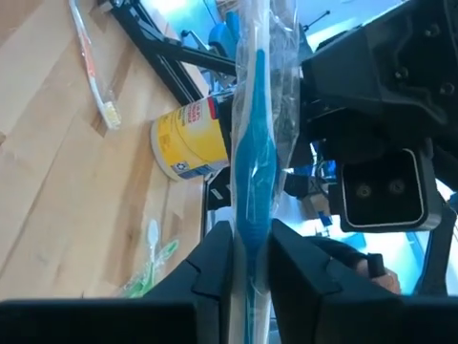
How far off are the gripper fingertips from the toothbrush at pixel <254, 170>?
1.1 inches.
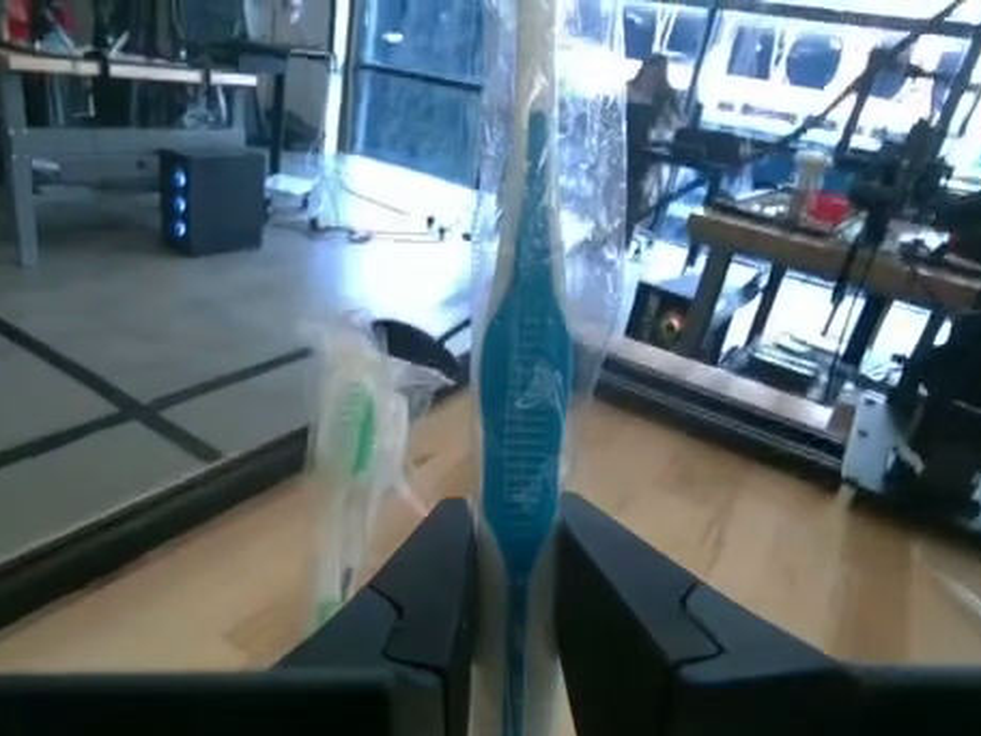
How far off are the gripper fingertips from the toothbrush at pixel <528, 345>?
1.3 inches.
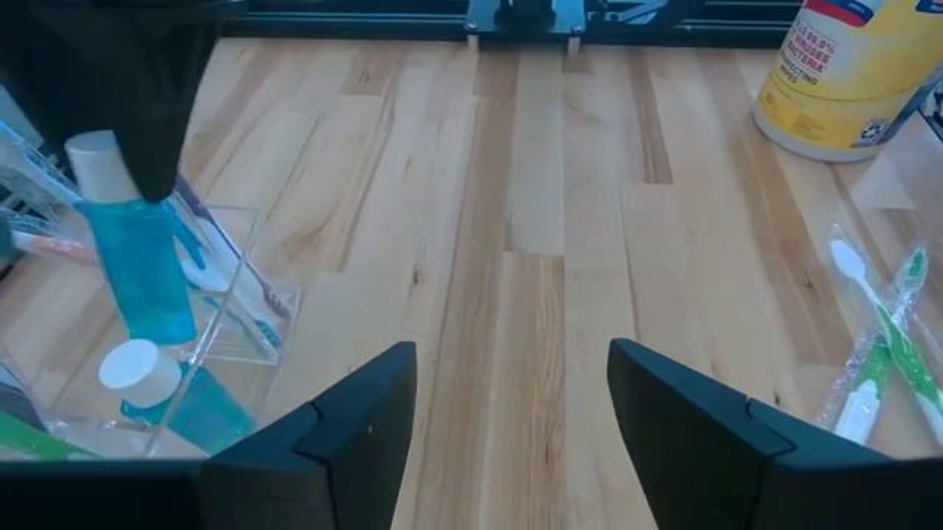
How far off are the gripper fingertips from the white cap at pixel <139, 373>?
6.7 inches.
